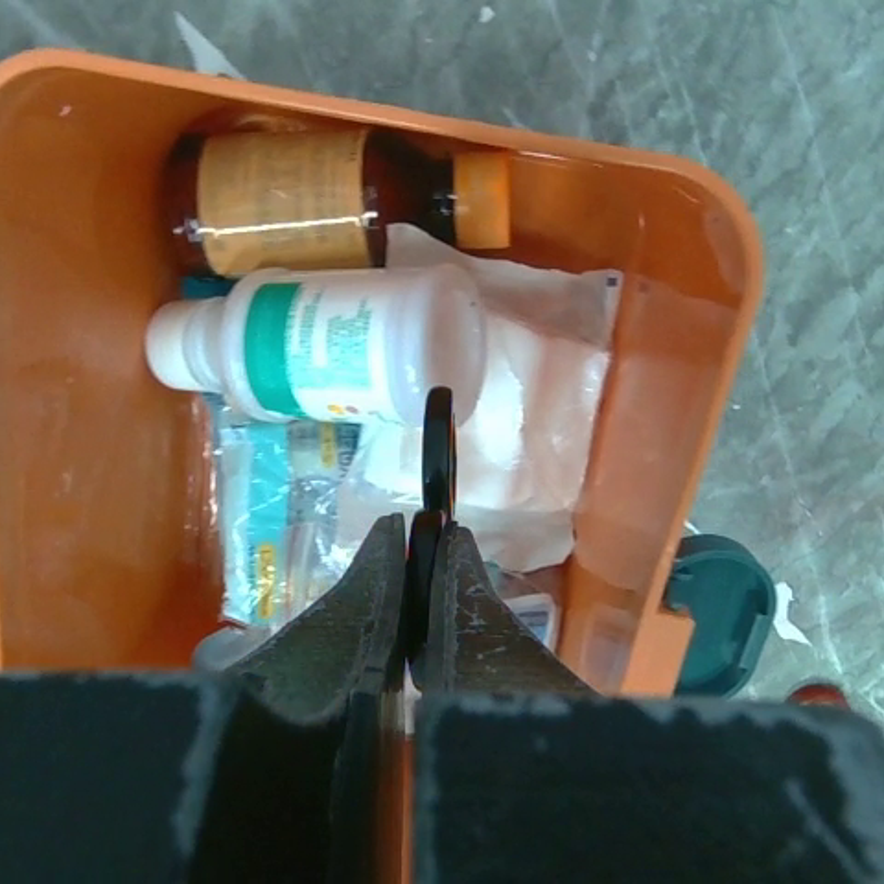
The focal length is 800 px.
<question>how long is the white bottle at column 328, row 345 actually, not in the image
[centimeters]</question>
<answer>10.5 centimetres.</answer>
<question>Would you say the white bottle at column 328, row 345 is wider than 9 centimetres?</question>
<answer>No.</answer>
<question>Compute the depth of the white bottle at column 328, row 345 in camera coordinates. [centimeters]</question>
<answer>20.8 centimetres.</answer>
